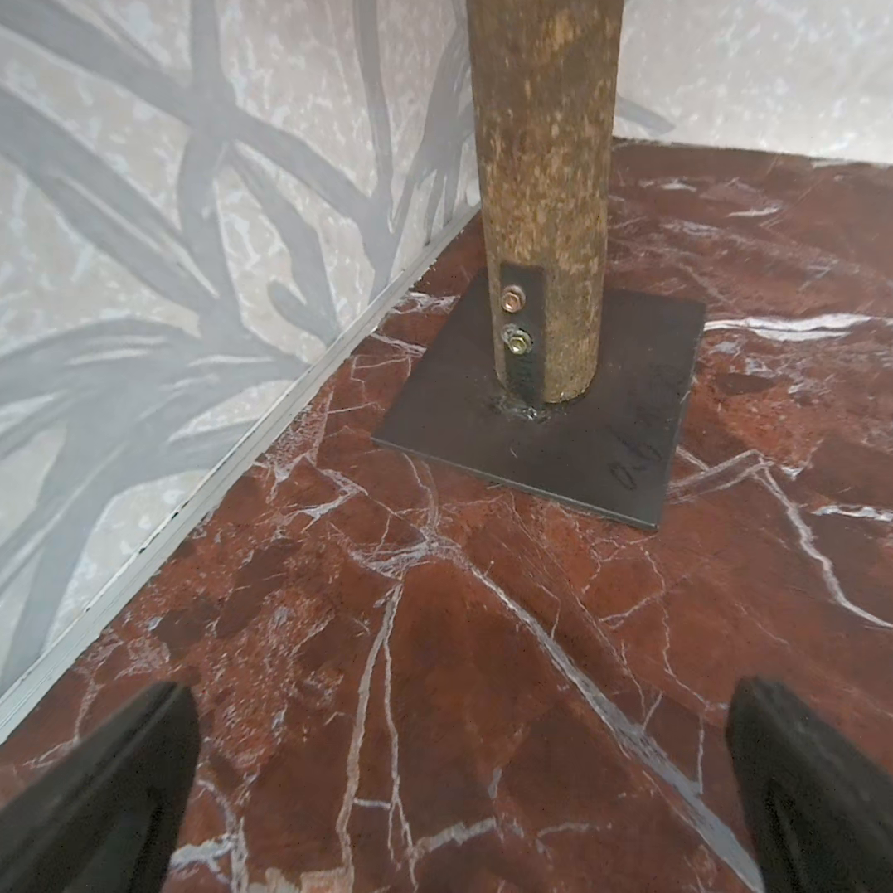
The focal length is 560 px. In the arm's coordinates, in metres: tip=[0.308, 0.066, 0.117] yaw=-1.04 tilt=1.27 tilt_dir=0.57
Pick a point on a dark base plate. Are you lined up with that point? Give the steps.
Dark base plate: pixel (571, 433)
Spot straight below the gripper: (506, 840)
Offset right in the picture ~ 0.041 m
Offset up in the picture ~ 0.147 m
Picture right, in the arm's axes = (cos(yaw), sin(yaw)) = (cos(-1.04), sin(-1.04)) = (0.506, -0.862)
Picture up, in the arm's axes = (-sin(yaw), cos(yaw)) = (0.862, 0.506)
Move = offset right * picture right + offset up * picture up = 0.041 * (0.506, -0.862) + 0.147 * (0.862, 0.506) = (0.147, 0.039) m
New position = tip + move = (0.308, 0.066) + (0.147, 0.039) = (0.455, 0.105) m
Length of the move = sqrt(0.147**2 + 0.039**2) = 0.152 m
Lined up (within 0.02 m)? 0.152 >= 0.02, so no
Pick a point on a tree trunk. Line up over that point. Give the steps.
Tree trunk: pixel (544, 158)
Spot straight below the gripper: (506, 840)
Offset right in the picture ~ 0.031 m
Offset up in the picture ~ 0.160 m
Picture right, in the arm's axes = (cos(yaw), sin(yaw)) = (cos(-1.04), sin(-1.04)) = (0.506, -0.862)
Picture up, in the arm's axes = (-sin(yaw), cos(yaw)) = (0.862, 0.506)
Move = offset right * picture right + offset up * picture up = 0.031 * (0.506, -0.862) + 0.160 * (0.862, 0.506) = (0.154, 0.054) m
New position = tip + move = (0.308, 0.066) + (0.154, 0.054) = (0.462, 0.120) m
Length of the move = sqrt(0.154**2 + 0.054**2) = 0.163 m
Lined up before the move (within 0.02 m)? 0.163 >= 0.02, so no
